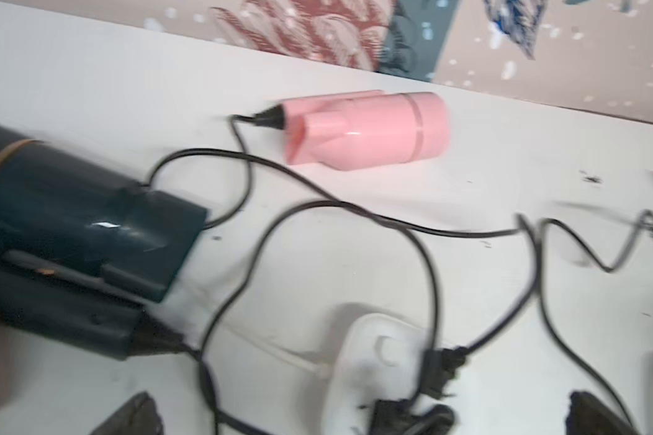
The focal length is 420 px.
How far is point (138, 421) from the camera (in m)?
0.088
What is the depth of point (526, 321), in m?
0.367
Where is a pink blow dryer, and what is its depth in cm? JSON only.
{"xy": [347, 130], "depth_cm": 37.2}
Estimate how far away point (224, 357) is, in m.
0.279
